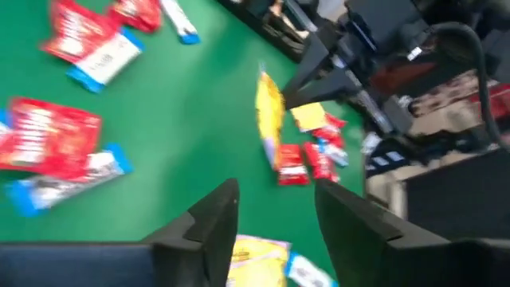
The lateral correction needed for the yellow packet at [255, 259] is to the left.
Measured along the approach axis, the fingertips are short of the yellow packet at [255, 259] by sixteen centimetres.
The TCP, moving up or down in the tool frame to center on the yellow packet at [255, 259], needs to go nineteen centimetres down.
